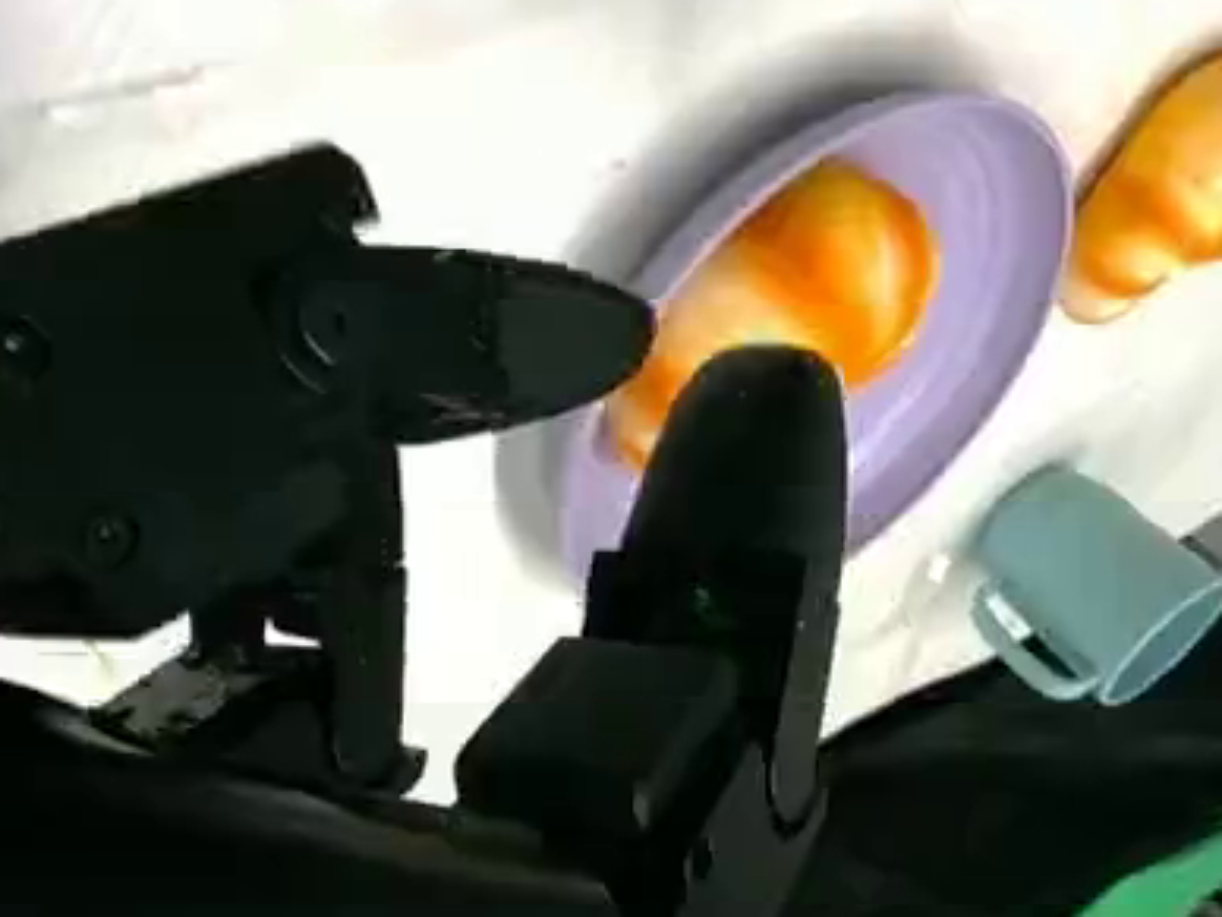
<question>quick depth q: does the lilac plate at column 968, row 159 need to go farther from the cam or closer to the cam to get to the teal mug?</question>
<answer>Farther.</answer>
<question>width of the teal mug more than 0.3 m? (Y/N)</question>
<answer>N.</answer>
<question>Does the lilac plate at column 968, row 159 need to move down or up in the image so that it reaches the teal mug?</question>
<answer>Down.</answer>
